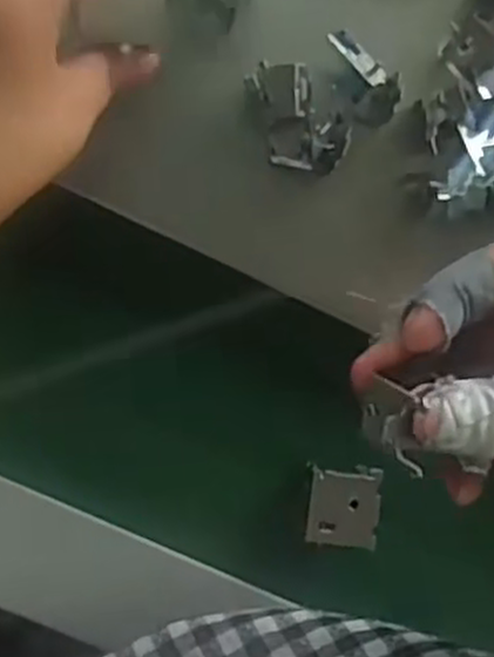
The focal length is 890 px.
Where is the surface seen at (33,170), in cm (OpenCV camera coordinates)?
(-6.5, -4.8, 26.9)

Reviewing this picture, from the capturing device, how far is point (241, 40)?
0.370 m

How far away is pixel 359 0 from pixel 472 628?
34.0 centimetres

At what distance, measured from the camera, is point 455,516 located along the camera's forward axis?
0.506 meters

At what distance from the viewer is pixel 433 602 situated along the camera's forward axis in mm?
505

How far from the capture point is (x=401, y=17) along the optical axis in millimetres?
378

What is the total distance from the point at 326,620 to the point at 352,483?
0.064m

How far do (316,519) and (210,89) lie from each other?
18.3 centimetres

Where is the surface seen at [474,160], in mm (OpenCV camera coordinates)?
(93, -69, 361)

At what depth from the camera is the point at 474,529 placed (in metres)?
0.503

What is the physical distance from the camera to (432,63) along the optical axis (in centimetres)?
37.6

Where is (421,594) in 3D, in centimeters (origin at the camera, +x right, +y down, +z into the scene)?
(10.0, 15.2, 50.5)

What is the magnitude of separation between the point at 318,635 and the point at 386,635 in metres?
0.024

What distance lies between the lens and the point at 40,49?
0.256 meters

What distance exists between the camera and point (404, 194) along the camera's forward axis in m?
0.374

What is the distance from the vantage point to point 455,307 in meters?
0.247
